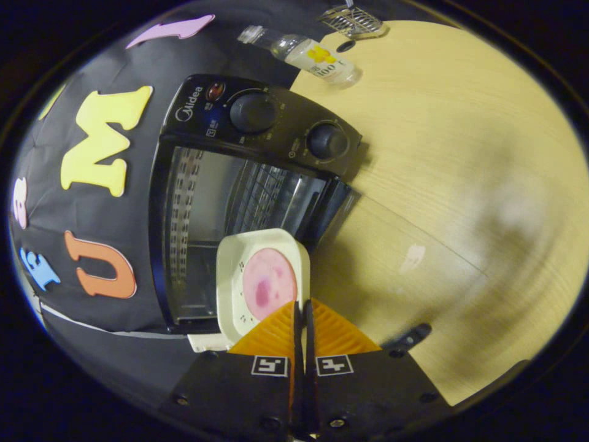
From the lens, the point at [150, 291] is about 52.7 cm away.
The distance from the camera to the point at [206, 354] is 6.2 cm.
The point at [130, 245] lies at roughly 42.4 cm from the camera.
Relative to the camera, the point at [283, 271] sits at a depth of 16.6 cm.
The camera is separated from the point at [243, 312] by 20.6 cm.
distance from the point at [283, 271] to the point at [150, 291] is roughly 67.3 cm
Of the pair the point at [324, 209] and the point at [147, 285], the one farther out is the point at [147, 285].
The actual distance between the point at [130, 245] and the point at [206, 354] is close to 57.2 cm.
